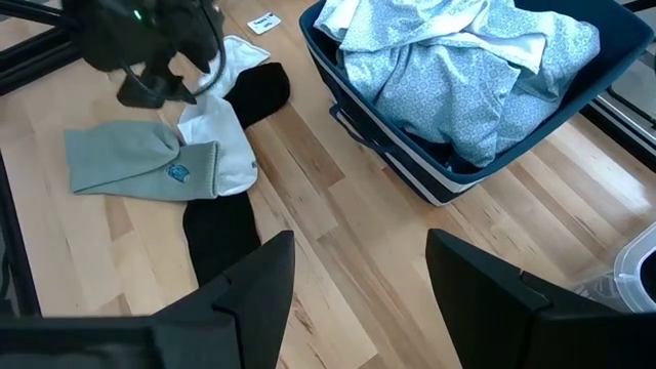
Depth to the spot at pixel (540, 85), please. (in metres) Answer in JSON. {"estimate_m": 0.386}
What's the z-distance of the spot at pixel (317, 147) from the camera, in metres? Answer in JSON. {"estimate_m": 0.468}
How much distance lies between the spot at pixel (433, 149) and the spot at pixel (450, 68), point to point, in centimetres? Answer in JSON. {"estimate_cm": 9.7}
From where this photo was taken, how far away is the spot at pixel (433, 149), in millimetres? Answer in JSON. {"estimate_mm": 394}
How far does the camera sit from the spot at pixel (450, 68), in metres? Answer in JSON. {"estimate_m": 0.333}
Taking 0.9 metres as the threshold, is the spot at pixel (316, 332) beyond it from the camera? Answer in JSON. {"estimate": false}
